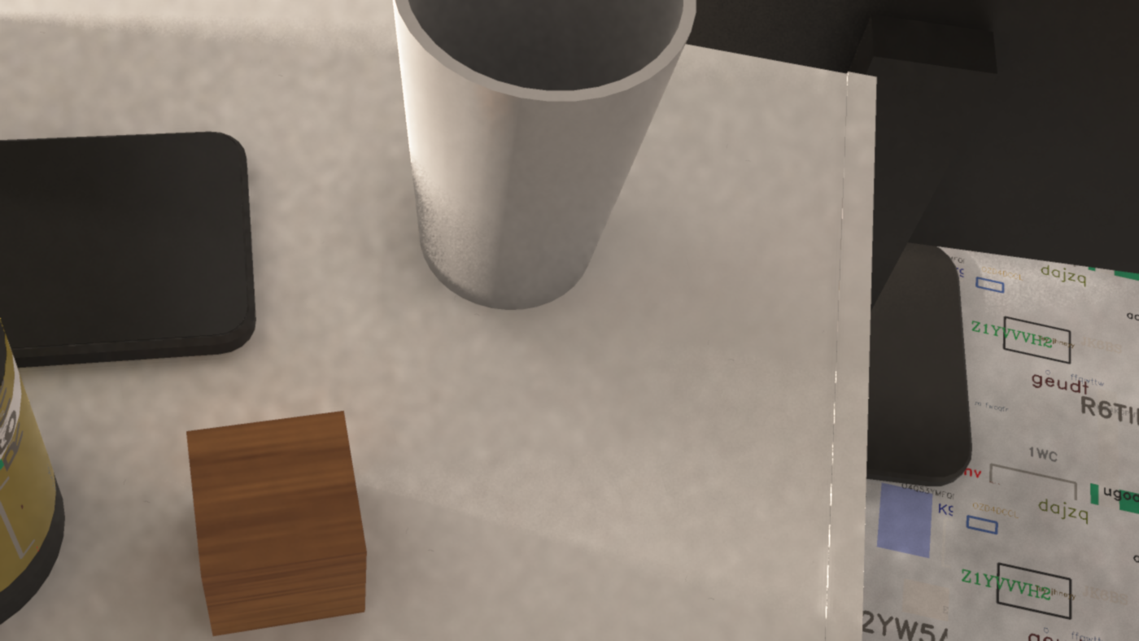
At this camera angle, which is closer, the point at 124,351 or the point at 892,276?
the point at 124,351

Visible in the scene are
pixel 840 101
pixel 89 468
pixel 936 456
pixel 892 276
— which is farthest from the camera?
pixel 892 276

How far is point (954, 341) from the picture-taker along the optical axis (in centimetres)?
91.8

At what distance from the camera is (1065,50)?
0.687 meters

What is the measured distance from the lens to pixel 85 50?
45.5 centimetres

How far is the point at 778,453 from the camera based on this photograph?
41.0cm

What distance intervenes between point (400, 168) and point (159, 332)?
0.088 metres

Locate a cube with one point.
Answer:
[277,522]

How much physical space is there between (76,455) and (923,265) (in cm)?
66.0

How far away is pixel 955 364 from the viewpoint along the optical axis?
90.9cm

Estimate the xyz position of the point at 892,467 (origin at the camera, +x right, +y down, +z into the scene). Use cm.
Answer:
(18.2, 8.3, 86.6)

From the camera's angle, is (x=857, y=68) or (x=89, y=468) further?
(x=857, y=68)

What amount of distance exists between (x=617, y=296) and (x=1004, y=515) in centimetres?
51.1

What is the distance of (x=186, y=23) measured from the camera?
465 millimetres

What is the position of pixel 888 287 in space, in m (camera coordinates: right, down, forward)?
(0.194, -0.020, 0.933)

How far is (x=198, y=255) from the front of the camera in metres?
0.411

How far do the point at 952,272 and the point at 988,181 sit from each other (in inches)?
7.26

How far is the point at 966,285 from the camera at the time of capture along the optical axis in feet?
3.130
